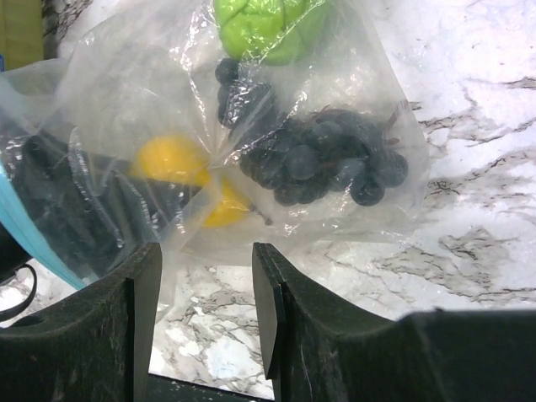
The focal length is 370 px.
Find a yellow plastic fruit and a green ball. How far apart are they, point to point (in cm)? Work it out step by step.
Yellow plastic fruit: pixel (170, 159), depth ≈ 20.7 cm
Green ball: pixel (270, 29), depth ≈ 19.8 cm
Difference across the image ≈ 8.9 cm
Depth difference = 20.7 - 19.8 = 0.9 cm
Straight-line distance = √(difference across the image² + depth difference²) = √(8.9² + 0.9²) = 8.9 cm
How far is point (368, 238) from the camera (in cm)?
23.7
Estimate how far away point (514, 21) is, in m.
0.181
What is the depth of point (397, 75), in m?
0.213
